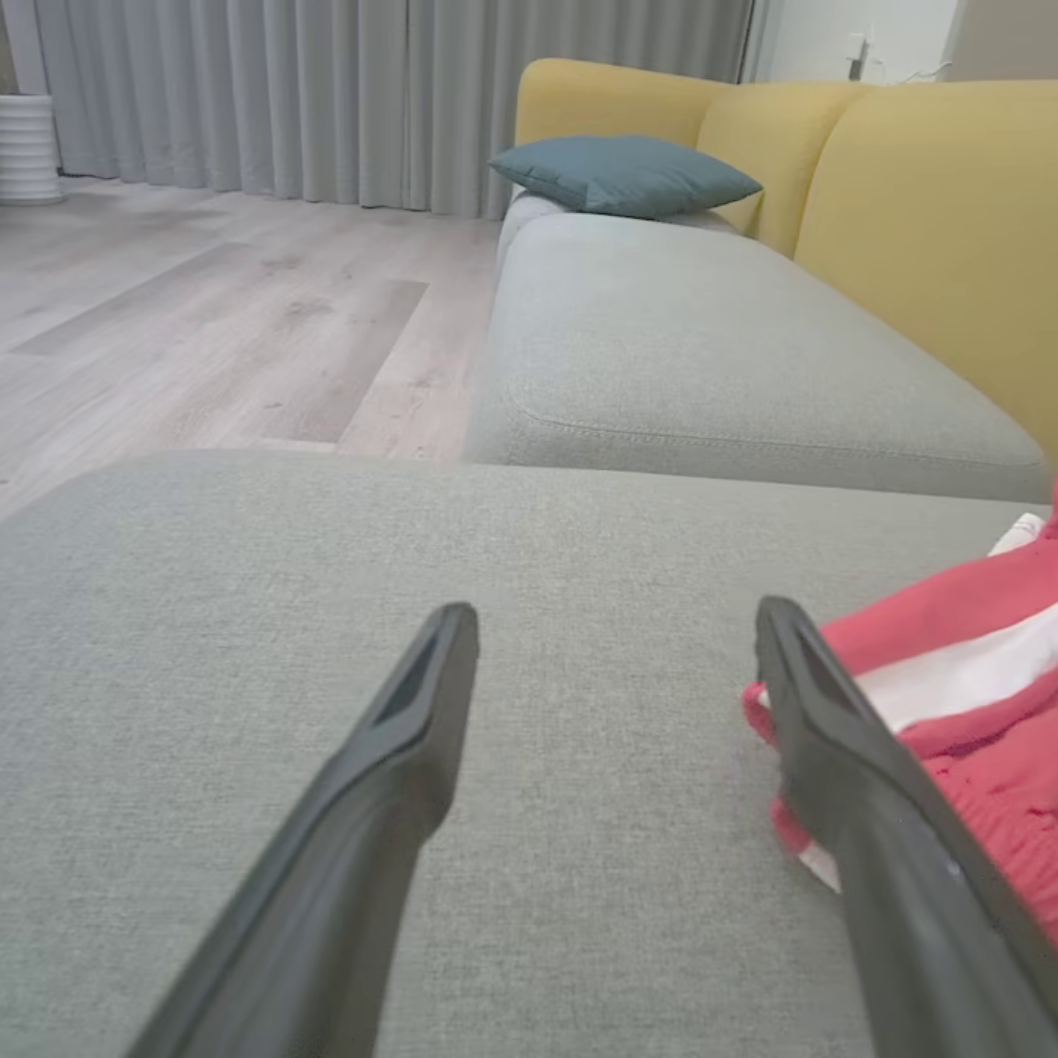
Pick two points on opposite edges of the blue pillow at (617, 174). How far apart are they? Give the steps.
Actual size ≈ 64.0 cm
Opposite edges: (493, 161), (760, 189)
Size in the image = √((760 − 493)² + (189 − 161)²) = 268 px
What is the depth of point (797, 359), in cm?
72.0
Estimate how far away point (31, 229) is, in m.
2.254
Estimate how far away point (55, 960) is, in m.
0.173
